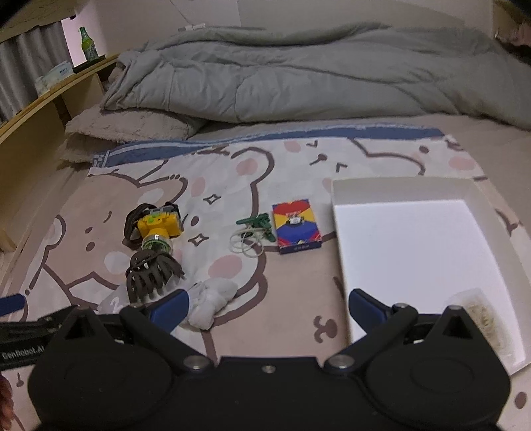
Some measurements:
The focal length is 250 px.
If a person has spotted the yellow headlamp, is looking rightward in the picture the right advice for finding the green clip?
=> Yes
Taking max over x of the image's centre point and the yellow headlamp, which would be picked, the object or the centre?
=> The centre
